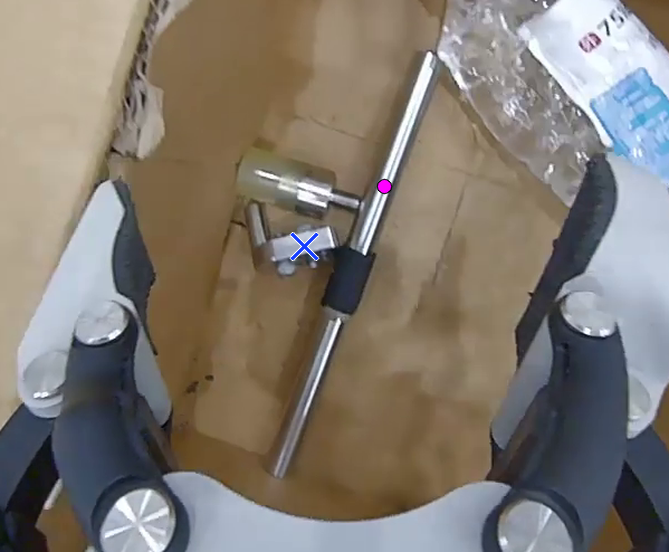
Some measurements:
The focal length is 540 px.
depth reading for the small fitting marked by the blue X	265 millimeters
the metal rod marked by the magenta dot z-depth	264 millimeters
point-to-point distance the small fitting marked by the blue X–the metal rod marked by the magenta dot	49 millimeters
